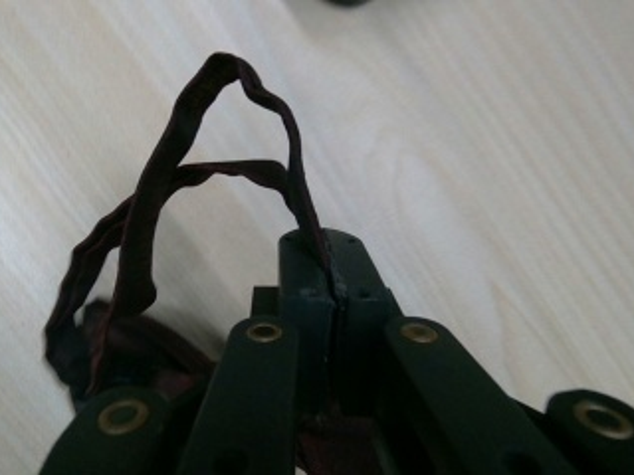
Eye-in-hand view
Looking at pixel x=524, y=309 and pixel x=143, y=40, what sits nearer the lens is pixel x=143, y=40.
From where the picture was taken, pixel x=601, y=187 is about 21.7 centimeters away.
Comparing pixel x=62, y=26 with pixel x=482, y=291, the nearer to the camera is pixel x=62, y=26.
